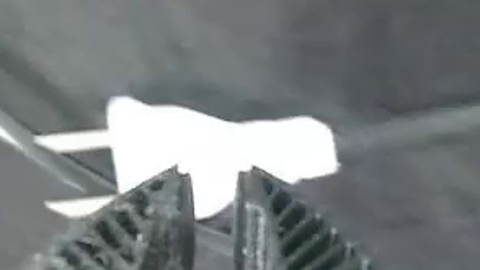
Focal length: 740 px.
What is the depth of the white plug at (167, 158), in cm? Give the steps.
Physical size ~ 5.9 cm
Endpoints: (39, 144), (323, 175)
Apparent size = sqrt((323 - 39)**2 + (175 - 144)**2) = 286 px
Depth = focal length * physical size / apparent size = 740 * 5.9 / 286 = 15.3 cm
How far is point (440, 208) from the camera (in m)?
0.15
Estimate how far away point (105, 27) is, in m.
0.14
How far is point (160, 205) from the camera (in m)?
0.12
